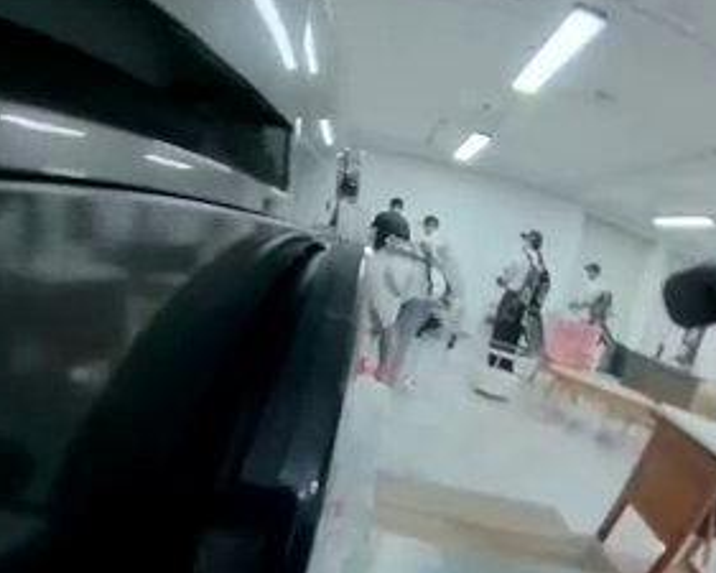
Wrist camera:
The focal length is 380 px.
[INFO] the spot at (x=544, y=136) camera distance: 4.172m
[INFO] closer: the spot at (x=248, y=182) or the spot at (x=556, y=151): the spot at (x=248, y=182)
[INFO] line length the spot at (x=177, y=176) to the spot at (x=391, y=171): 5.207m
[INFO] lens-to-spot at (x=177, y=176) distance: 0.094m
